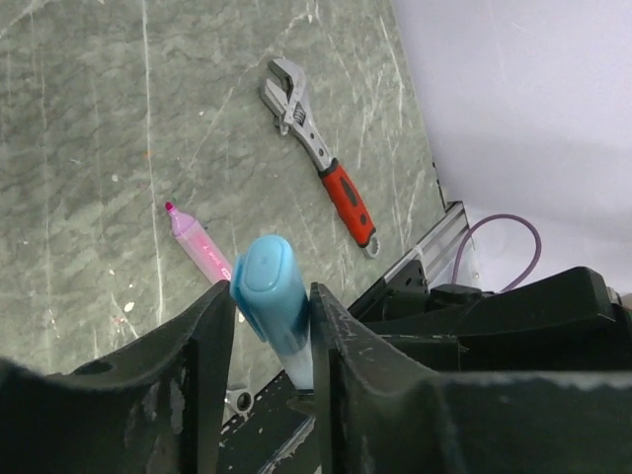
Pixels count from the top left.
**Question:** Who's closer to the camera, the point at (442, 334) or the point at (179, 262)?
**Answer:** From the camera's viewpoint, the closer of the point at (442, 334) and the point at (179, 262) is the point at (442, 334).

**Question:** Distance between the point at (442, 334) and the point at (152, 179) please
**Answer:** The point at (152, 179) lies at a distance from the point at (442, 334) of about 24.5 centimeters.

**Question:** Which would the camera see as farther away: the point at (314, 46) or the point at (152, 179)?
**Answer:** When the point at (314, 46) and the point at (152, 179) are compared by camera distance, the farther is the point at (314, 46).

